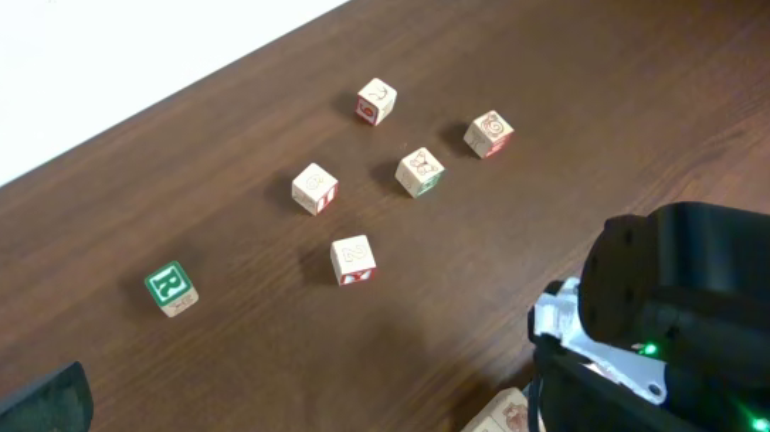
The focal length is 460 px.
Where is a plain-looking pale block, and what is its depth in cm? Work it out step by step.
Location: (315, 184)
Edge pixels: (300, 203), (329, 174)
Size in the image = √((329 − 300)² + (203 − 174)²) = 41 px
True size ≈ 3.8 cm
Distance = focal length × true size ÷ size in the image = 460 × 3.8 ÷ 41 = 42.6 cm
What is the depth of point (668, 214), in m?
0.171
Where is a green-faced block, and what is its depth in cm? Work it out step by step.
Location: (173, 292)
Edge pixels: (159, 269), (184, 309)
Size in the image = √((184 − 159)² + (309 − 269)²) = 47 px
True size ≈ 4.0 cm
Distance = focal length × true size ÷ size in the image = 460 × 4.0 ÷ 47 = 39.1 cm
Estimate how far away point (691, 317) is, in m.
0.167
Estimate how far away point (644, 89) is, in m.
0.532
